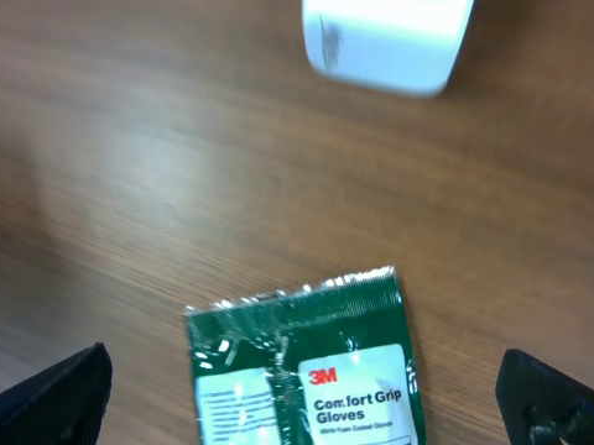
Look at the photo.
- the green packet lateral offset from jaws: 0.2cm left
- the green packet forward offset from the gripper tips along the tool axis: 10.9cm
